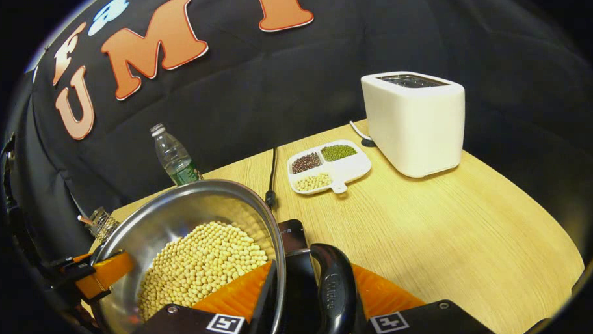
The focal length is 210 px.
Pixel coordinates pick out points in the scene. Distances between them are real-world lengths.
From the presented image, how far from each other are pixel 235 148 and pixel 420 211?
58.3 centimetres

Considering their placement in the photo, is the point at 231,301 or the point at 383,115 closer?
the point at 231,301

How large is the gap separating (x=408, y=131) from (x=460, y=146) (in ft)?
0.340

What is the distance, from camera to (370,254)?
220 millimetres

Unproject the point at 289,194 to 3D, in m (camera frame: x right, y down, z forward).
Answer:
(-0.014, 0.059, 0.390)

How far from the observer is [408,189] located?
28.9cm

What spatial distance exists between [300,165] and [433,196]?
10.75 inches

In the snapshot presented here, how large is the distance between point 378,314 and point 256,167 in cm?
50.0

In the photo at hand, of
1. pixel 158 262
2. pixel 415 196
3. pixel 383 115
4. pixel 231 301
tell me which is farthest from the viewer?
pixel 383 115

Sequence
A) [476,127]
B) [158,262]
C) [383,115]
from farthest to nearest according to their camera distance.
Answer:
[476,127]
[383,115]
[158,262]

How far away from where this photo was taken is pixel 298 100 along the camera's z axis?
1.975 feet

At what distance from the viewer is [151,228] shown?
0.215 metres

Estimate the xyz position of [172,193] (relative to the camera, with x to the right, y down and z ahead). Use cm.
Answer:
(-16.2, 3.7, 23.3)

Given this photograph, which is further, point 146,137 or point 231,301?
point 146,137

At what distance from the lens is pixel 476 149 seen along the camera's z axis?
578 millimetres

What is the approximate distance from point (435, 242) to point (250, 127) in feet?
1.953

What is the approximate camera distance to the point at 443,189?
0.259 m

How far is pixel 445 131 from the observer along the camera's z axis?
0.237m

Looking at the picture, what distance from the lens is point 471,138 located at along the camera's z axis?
575mm

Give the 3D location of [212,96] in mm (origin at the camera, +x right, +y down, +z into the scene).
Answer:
(-254, -244, 558)

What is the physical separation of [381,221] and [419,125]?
158 mm

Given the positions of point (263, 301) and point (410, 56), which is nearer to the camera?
point (263, 301)

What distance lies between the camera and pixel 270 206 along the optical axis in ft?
1.166
